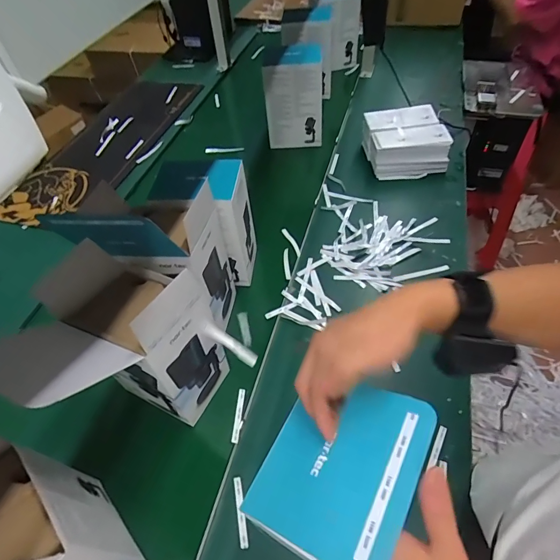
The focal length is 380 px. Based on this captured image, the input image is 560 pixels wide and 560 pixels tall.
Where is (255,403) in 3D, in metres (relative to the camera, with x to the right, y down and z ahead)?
(-0.041, 0.204, 0.629)

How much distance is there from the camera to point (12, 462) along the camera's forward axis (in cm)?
40.1

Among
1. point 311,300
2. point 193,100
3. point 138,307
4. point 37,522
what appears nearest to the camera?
point 37,522

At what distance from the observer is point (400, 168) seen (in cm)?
95.0

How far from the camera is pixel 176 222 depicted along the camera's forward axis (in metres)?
0.638

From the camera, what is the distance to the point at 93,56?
2288 mm

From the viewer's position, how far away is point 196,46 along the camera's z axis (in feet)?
4.748

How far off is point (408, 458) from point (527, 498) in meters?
0.133

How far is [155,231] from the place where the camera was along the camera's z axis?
0.456m

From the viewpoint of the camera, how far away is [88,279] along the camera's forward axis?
1.674ft

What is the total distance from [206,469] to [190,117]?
1047 millimetres

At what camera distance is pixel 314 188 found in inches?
57.20

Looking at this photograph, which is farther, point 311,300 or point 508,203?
point 508,203

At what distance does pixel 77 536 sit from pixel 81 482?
0.514 feet

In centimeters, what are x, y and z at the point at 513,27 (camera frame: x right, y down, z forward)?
(83.6, -90.5, 135.6)

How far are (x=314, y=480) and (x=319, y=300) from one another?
443 millimetres

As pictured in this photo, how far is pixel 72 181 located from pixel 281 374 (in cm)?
83.7

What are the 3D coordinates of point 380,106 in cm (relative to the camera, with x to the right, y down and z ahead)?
(27.9, -48.1, 105.1)

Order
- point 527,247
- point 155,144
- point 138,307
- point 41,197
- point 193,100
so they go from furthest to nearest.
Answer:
1. point 527,247
2. point 193,100
3. point 155,144
4. point 41,197
5. point 138,307

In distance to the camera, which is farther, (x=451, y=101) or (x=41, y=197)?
(x=451, y=101)

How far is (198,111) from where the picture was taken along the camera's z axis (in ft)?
4.144

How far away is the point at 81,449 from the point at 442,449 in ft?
2.011

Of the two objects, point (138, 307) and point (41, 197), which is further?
point (41, 197)
